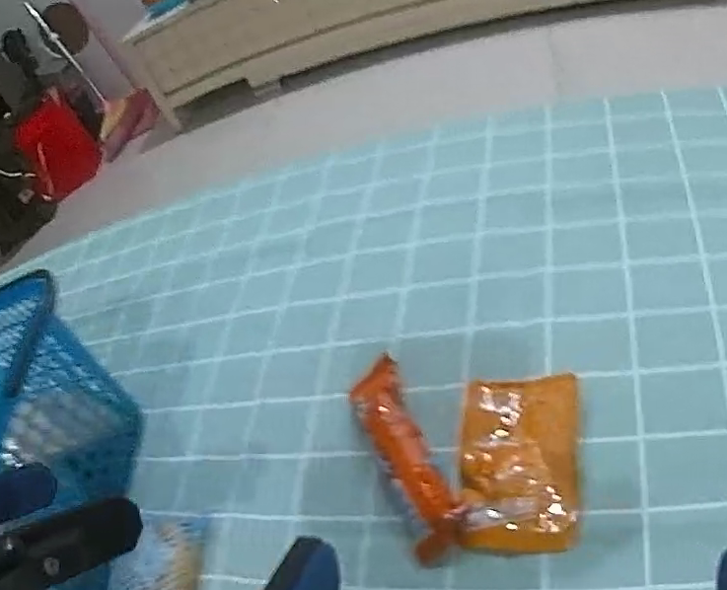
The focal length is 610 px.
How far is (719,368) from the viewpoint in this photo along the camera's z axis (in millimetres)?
254

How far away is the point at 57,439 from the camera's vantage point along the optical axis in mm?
318

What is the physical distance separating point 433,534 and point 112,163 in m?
2.03

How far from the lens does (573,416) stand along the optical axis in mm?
265

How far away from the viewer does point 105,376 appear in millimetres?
375

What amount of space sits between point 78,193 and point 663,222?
2060 mm

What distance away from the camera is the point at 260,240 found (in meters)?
0.47

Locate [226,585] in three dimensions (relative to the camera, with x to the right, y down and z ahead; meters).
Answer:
(-0.082, 0.150, 0.295)

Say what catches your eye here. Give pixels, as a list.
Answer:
- clear bag (165, 570)

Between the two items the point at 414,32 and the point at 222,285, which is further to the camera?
the point at 414,32

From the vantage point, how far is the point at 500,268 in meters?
0.35

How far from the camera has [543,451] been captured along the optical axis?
260 mm

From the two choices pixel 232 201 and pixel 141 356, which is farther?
pixel 232 201

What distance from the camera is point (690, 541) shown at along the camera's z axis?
21.2 cm

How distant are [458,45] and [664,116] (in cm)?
120.5

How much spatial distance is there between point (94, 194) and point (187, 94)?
1.501 feet

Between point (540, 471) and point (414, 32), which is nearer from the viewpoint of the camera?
point (540, 471)

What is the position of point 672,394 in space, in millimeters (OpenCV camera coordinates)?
(146, 46, 257)
